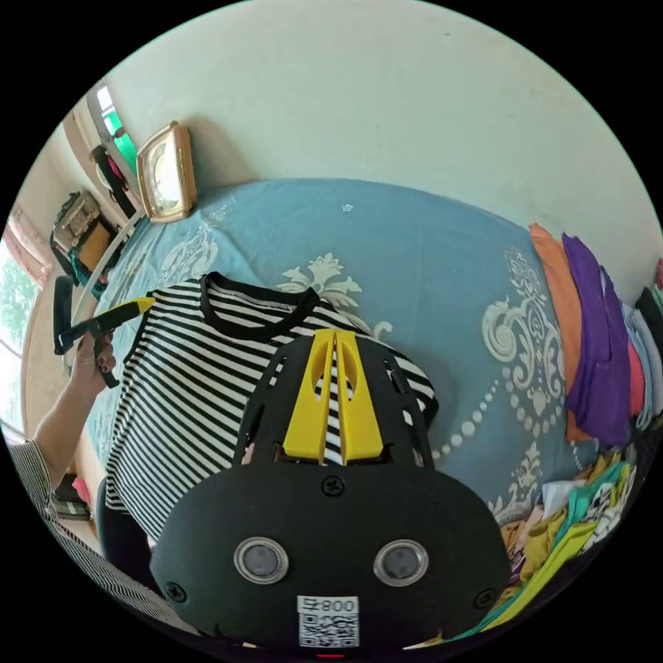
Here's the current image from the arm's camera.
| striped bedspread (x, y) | not in this picture |
| blue bedspread (x, y) | column 428, row 276 |
